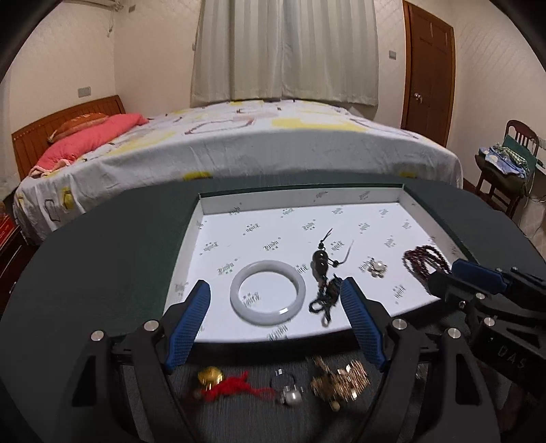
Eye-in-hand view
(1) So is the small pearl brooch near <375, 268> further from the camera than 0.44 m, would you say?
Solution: No
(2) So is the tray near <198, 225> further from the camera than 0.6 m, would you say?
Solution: No
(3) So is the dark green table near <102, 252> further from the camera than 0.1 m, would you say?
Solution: Yes
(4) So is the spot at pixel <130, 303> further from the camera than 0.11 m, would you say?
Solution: Yes
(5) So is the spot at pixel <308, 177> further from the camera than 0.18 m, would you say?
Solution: Yes
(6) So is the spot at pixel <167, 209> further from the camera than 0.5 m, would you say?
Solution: No
